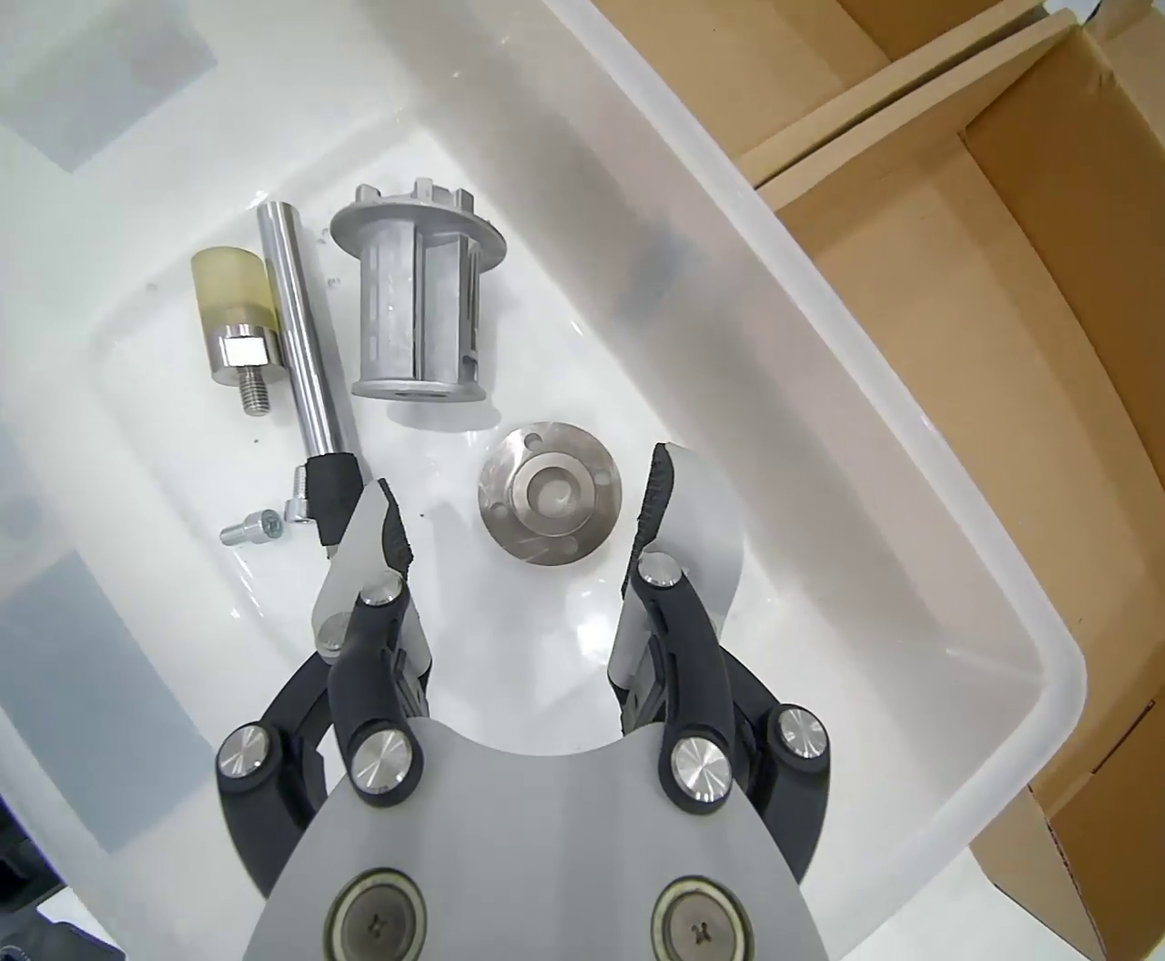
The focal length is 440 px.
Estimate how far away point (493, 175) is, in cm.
17.9
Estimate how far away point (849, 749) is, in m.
0.181
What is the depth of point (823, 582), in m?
0.166
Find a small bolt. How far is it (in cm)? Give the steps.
Location: (260, 525)
Edges: (219, 537), (281, 521)
Size in pixels = √((281 - 219)² + (537 - 521)²) = 64 px
Physical size ≈ 2.5 cm
Distance from the camera = focal length × physical size / size in pixels = 440 × 2.5 / 64 = 17.2 cm
